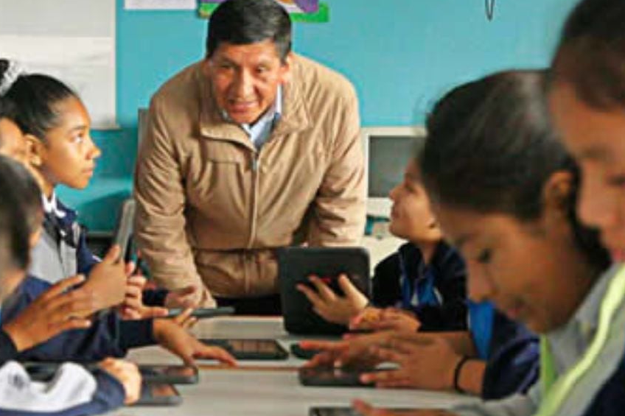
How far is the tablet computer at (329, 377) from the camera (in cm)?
165.8
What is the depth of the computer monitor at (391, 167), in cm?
400.0
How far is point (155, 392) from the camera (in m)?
1.481
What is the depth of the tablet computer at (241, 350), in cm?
192.7
